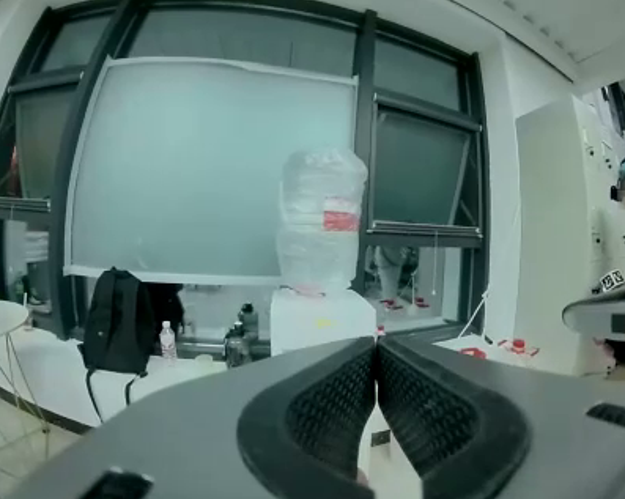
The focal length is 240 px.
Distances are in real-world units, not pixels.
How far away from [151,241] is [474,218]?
1952mm

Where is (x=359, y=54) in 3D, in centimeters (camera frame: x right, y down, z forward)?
(23.7, -121.8, 117.7)

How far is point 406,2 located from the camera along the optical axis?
960 millimetres

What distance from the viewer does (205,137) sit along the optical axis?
117.6cm

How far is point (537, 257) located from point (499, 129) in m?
0.887

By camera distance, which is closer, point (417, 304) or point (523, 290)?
point (523, 290)

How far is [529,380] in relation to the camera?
5.2 cm

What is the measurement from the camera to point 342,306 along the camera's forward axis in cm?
69.3

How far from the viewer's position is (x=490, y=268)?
128.7cm

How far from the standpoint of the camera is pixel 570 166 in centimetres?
68.8

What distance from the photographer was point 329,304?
0.709 meters

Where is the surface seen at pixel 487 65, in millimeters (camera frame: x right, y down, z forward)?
(1238, -1376, 1130)

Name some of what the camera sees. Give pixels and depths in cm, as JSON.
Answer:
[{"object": "dispenser", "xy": [323, 321], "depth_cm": 65.6}]

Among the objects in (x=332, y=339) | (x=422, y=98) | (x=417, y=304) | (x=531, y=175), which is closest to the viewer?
(x=332, y=339)

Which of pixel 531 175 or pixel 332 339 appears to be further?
pixel 531 175

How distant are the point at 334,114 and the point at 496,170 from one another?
3.688 feet

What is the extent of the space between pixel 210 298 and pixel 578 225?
1.990 metres

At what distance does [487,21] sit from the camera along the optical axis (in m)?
0.930
